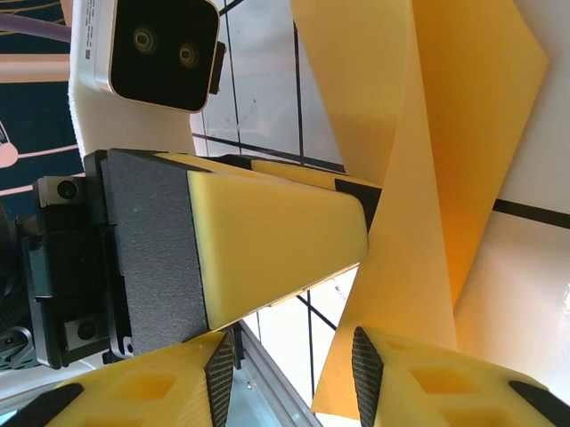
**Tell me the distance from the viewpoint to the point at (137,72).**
around 0.121 meters

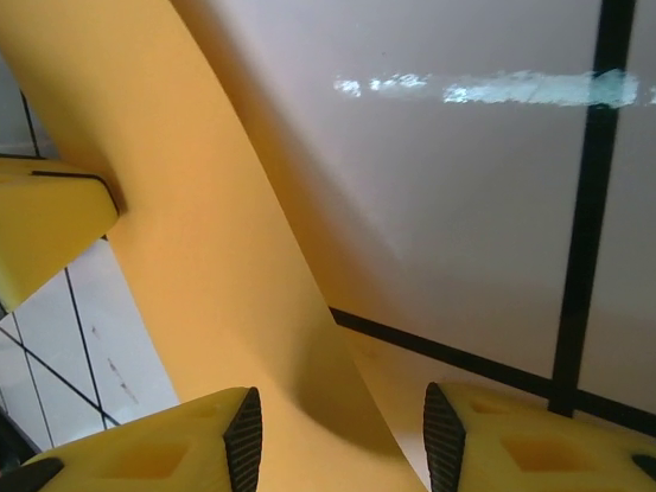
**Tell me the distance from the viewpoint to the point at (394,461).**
around 0.106 meters

